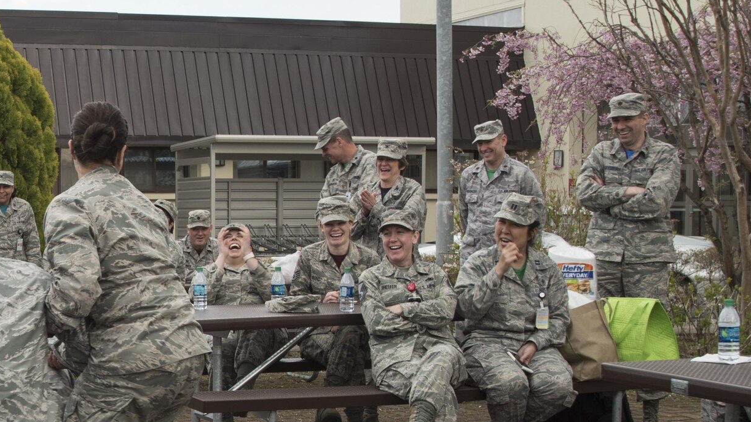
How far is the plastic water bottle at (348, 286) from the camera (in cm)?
711.7
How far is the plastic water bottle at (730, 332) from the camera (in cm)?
513.3
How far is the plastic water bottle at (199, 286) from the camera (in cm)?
783.2
